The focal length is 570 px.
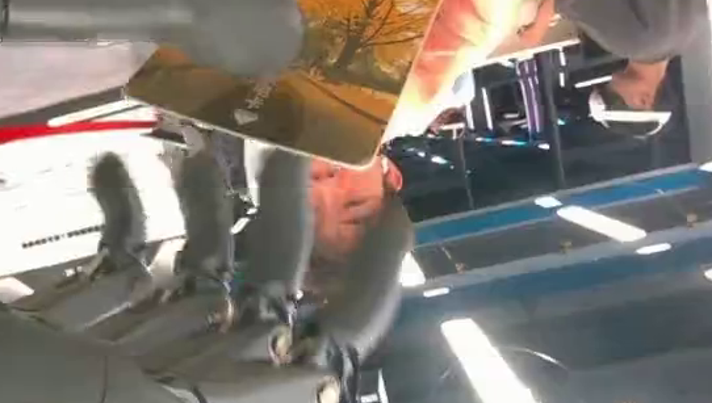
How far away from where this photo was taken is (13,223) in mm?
4790

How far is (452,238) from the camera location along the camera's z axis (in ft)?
16.461

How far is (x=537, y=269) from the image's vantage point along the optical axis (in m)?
4.224

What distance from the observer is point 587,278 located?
4.218 metres

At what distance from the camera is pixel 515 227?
507.2 cm

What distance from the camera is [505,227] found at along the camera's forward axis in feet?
16.579

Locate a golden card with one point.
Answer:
(306, 51)
